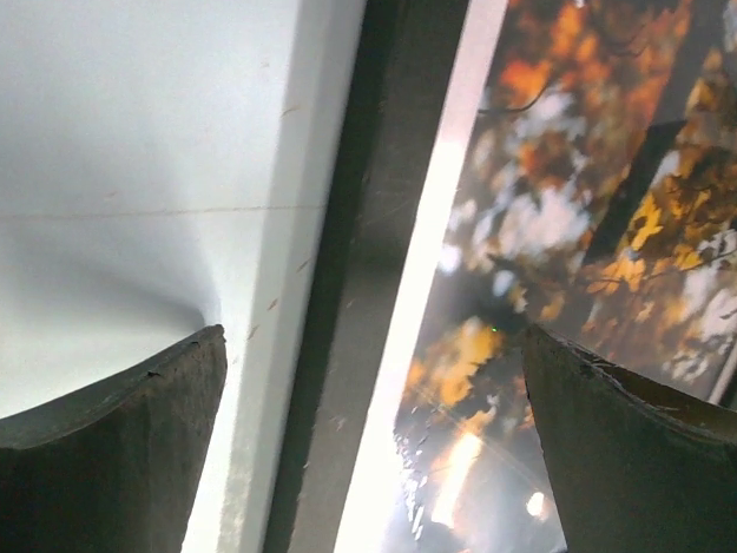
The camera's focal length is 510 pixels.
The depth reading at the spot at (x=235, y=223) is 14.3 cm.
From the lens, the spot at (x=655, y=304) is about 25.5 cm away.
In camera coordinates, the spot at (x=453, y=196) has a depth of 16.3 cm.
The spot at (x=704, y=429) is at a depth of 7.2 cm.
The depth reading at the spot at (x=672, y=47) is 18.7 cm.
